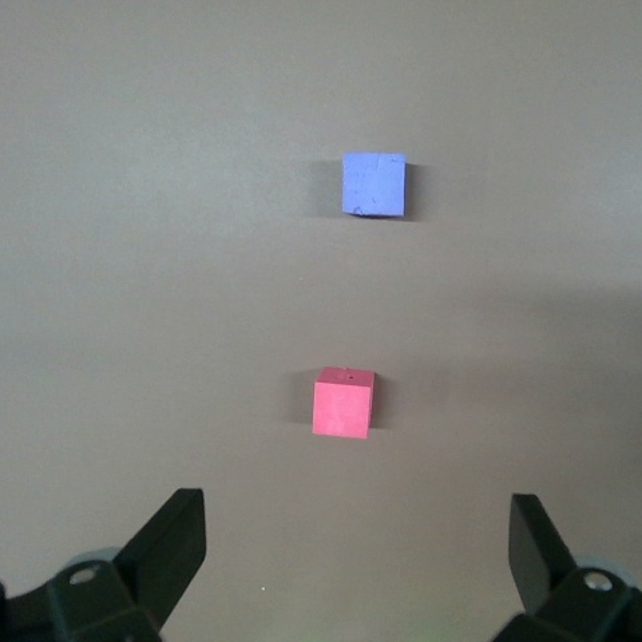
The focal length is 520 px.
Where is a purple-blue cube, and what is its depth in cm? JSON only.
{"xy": [373, 174], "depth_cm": 51.0}
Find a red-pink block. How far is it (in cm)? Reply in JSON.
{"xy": [343, 388], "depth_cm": 55.1}
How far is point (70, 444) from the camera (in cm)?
63.3
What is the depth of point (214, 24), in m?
0.543
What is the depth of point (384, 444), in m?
0.623
